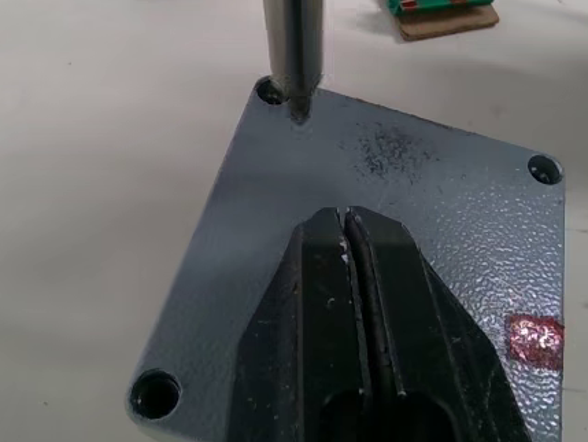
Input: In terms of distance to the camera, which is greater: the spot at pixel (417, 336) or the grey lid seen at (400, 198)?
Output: grey lid seen at (400, 198)
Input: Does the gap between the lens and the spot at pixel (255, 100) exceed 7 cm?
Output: Yes.
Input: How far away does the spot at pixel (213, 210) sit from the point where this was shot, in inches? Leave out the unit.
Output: 4.3
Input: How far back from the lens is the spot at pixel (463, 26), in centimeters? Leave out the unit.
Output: 21.4
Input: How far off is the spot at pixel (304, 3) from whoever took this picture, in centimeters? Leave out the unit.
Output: 7.7
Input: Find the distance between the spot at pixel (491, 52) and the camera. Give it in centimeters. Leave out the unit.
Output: 21.5
